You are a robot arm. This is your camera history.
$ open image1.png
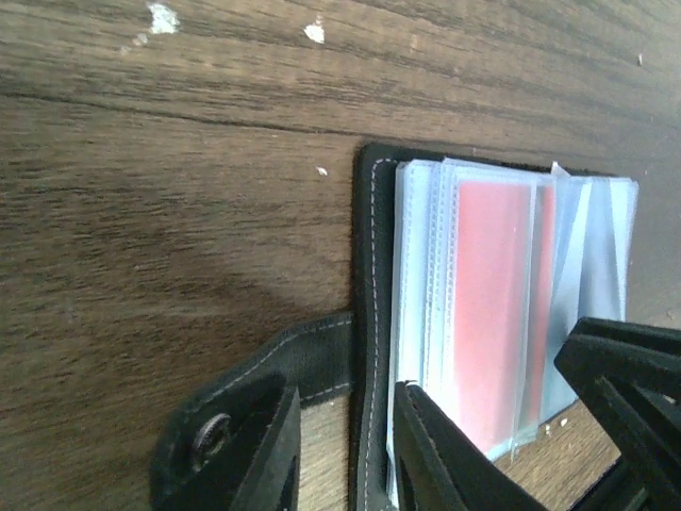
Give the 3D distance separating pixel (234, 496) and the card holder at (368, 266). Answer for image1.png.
Around 6.1 cm.
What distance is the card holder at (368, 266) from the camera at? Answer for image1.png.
Estimated at 10.4 cm.
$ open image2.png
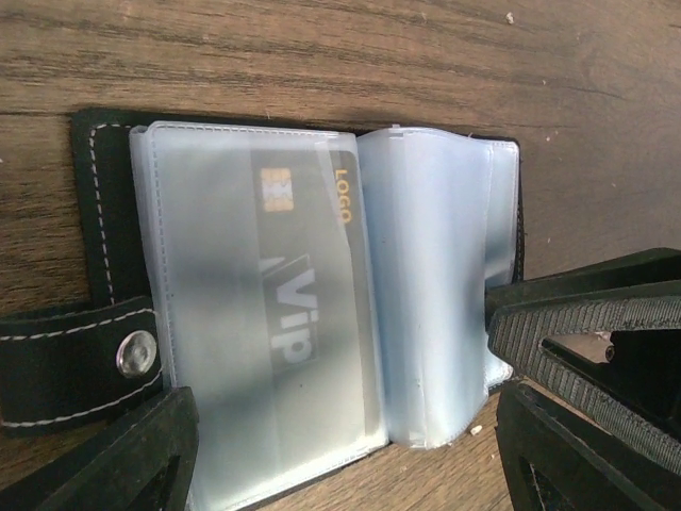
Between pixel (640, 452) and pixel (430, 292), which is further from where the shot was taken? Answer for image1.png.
It's pixel (640, 452).
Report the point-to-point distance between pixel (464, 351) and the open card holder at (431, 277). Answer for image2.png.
Estimated: 3.2 cm.
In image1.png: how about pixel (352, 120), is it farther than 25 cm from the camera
No
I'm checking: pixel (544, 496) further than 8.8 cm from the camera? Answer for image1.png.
Yes
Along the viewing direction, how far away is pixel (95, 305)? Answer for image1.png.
It's 7.2 cm away.
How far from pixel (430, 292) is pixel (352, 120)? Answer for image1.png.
My estimate is 4.8 cm.
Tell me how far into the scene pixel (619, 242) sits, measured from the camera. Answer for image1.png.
Depth: 18.9 cm.
